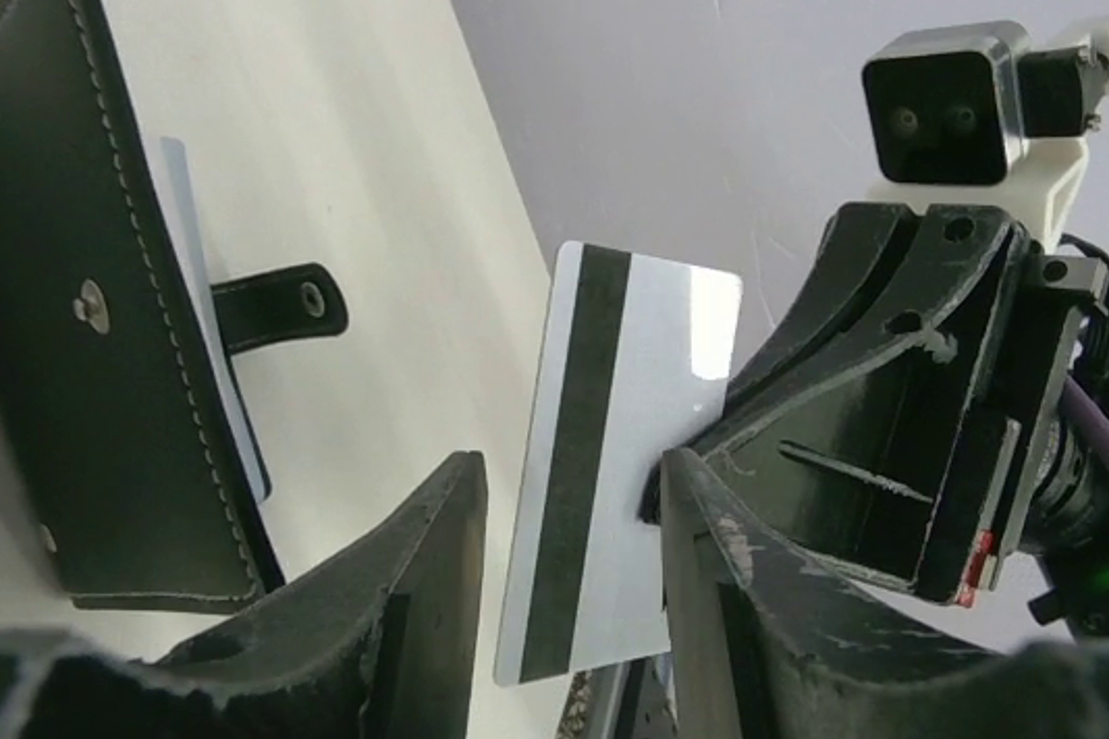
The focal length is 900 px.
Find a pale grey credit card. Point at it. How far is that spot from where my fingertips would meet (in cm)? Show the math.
Where the fingertips would meet: pixel (571, 468), depth ≈ 14.9 cm
Pale grey credit card: pixel (644, 312), depth ≈ 17.8 cm
Forward = object depth - fingertip depth = 17.8 - 14.9 = 2.9 cm
Right of the fingertips ≈ 1.4 cm
Down from the fingertips ≈ -2.7 cm
Straight-line distance = sqrt(forward^2 + right^2 + down^2) = sqrt(2.9^2 + 1.4^2 + (-2.7)^2) = 4.2 cm
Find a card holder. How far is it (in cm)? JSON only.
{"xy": [113, 393], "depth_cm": 14.6}
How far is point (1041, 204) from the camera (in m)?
0.249
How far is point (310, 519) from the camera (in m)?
0.276
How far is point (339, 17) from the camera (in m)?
0.406
